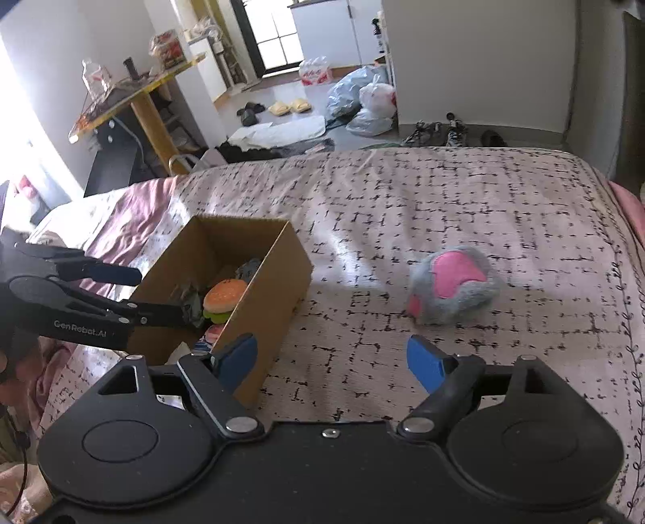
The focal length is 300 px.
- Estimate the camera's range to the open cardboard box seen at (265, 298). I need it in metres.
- 0.28 m
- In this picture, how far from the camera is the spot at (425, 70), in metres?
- 1.13 m
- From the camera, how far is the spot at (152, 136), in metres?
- 0.89 m
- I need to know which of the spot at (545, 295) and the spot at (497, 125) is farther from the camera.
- the spot at (497, 125)
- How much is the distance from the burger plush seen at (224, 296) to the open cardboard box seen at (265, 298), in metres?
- 0.07 m
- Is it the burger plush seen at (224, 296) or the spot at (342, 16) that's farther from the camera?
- the spot at (342, 16)
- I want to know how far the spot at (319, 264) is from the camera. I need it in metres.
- 0.40 m
